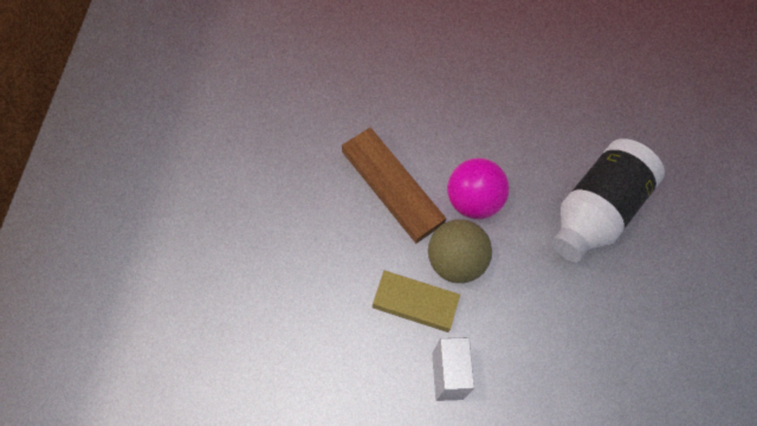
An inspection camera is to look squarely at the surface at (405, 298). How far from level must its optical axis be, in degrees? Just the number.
90

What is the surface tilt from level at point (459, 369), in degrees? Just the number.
0

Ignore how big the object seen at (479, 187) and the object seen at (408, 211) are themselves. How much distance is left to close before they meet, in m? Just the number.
0.011

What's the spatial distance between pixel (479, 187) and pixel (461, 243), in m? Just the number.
0.057

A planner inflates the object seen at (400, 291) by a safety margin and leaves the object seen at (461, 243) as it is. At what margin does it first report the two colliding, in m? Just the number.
0.008

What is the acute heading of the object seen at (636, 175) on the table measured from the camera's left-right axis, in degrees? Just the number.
50

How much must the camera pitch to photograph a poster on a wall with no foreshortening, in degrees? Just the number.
67

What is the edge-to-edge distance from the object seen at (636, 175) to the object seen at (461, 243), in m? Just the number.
0.056

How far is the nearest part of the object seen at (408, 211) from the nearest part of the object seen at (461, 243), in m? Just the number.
0.009

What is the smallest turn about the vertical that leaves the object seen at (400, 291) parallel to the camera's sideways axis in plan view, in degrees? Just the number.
18

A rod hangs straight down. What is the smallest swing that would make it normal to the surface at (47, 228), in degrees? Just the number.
0

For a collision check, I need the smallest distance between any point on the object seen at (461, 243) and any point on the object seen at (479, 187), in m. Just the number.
0.008

